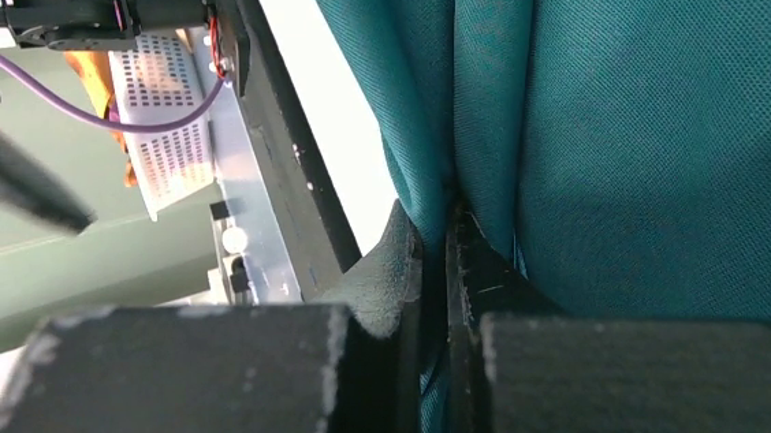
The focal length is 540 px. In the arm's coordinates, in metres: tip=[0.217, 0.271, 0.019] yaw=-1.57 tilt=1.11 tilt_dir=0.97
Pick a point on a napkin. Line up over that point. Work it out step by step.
Napkin: pixel (656, 62)
Where the gripper would land: (497, 187)
Error right in the image ≈ 0.049 m
Error up in the image ≈ 0.045 m
Image right, in the arm's axes = (cos(yaw), sin(yaw)) = (cos(-1.57), sin(-1.57)) = (0.001, -1.000)
Image up, in the arm's axes = (-sin(yaw), cos(yaw)) = (1.000, 0.001)
Move = error right × image right + error up × image up = 0.049 × (0.001, -1.000) + 0.045 × (1.000, 0.001) = (0.045, -0.049) m
Target = tip + move = (0.217, 0.271) + (0.045, -0.049) = (0.262, 0.222) m
Length of the move = √(0.045² + (-0.049)²) = 0.067 m
Lined up to begin with (within 0.02 m)? 0.067 ≥ 0.02, so no
